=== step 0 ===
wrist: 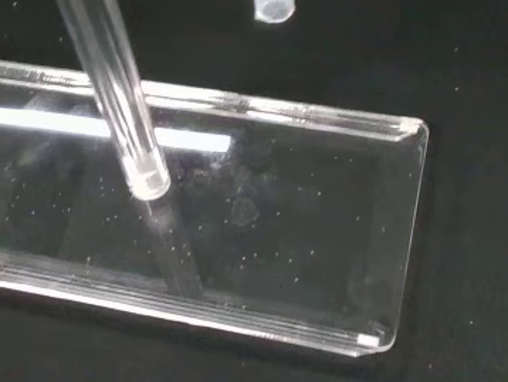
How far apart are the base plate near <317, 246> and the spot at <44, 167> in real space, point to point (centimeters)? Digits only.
11.3
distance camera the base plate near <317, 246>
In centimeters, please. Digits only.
31.3
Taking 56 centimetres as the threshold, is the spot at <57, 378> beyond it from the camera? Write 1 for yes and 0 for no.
0
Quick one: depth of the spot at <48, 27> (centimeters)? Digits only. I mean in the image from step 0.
38.8
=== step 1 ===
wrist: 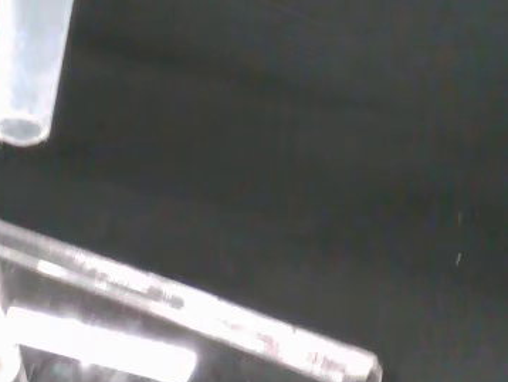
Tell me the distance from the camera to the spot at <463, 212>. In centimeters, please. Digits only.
30.6
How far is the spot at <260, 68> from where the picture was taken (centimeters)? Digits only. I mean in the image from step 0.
36.4
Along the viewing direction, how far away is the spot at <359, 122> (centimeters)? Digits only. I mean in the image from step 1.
34.4
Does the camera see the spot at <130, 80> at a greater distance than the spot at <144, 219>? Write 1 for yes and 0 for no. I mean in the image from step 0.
0
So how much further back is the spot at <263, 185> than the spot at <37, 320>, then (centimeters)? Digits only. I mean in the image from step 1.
5.3
